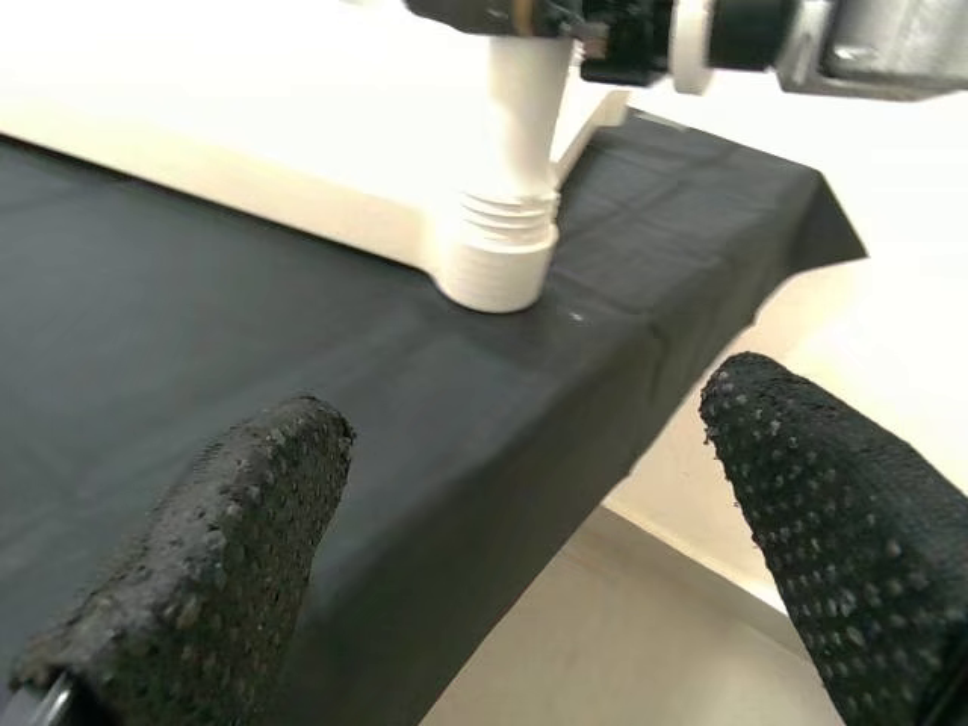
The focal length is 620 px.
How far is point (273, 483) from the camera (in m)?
0.073
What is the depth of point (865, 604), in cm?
6.5
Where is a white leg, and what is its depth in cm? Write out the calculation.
Position in the image: (499, 241)
Edge pixels: (469, 161), (557, 184)
Size in pixels = sqrt((557 - 469)**2 + (184 - 161)**2) = 91 px
Physical size ~ 4.5 cm
Depth = focal length * physical size / size in pixels = 620 * 4.5 / 91 = 30.7 cm
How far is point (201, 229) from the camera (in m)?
0.366
